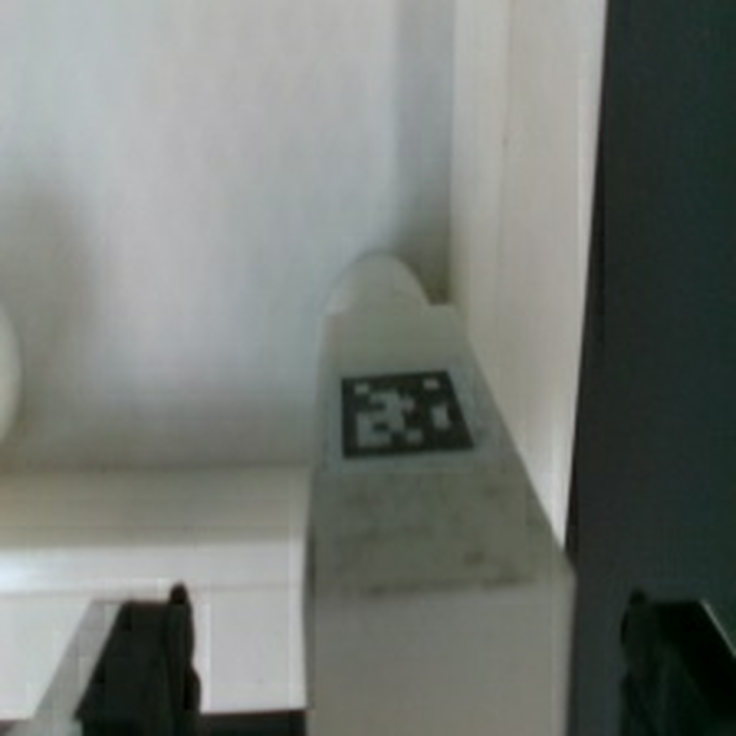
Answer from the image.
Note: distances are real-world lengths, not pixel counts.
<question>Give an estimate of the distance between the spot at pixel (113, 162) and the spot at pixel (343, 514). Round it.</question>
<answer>About 4 in.</answer>
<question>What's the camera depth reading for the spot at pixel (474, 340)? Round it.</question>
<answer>5 in.</answer>
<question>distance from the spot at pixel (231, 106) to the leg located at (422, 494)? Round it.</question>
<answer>~3 in</answer>
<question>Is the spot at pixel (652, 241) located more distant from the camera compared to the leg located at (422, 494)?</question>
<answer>yep</answer>
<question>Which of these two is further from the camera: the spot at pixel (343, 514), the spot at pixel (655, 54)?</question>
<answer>The spot at pixel (655, 54), it's more distant.</answer>
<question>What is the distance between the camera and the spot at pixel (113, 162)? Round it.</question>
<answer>About 5 in.</answer>
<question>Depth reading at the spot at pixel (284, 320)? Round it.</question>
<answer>6 in.</answer>
